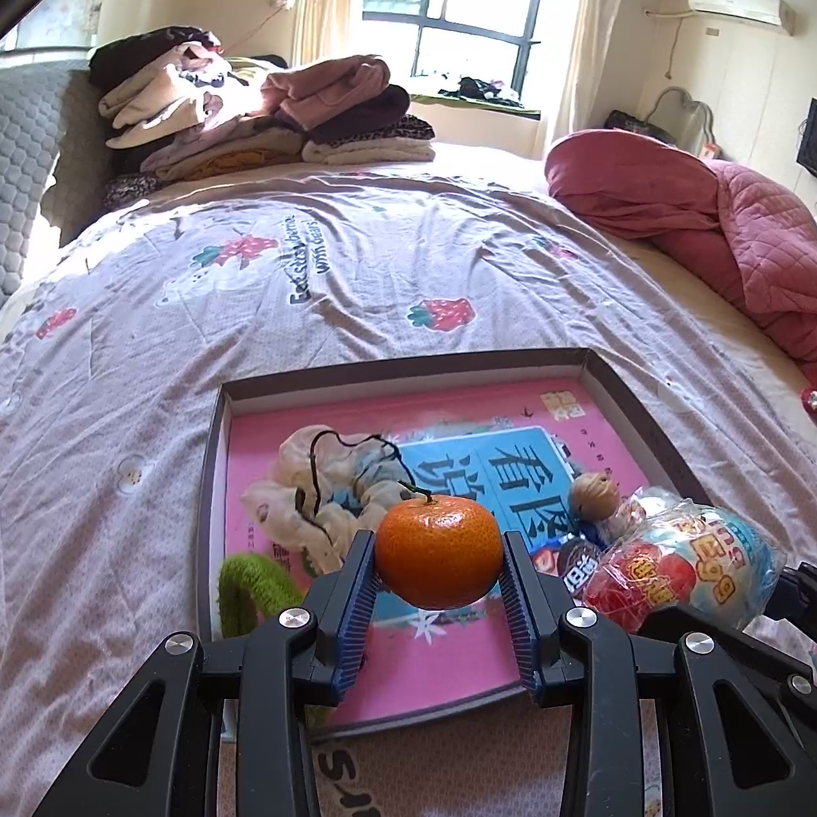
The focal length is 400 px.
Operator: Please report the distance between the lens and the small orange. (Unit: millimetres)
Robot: 102mm
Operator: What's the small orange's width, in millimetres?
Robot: 36mm
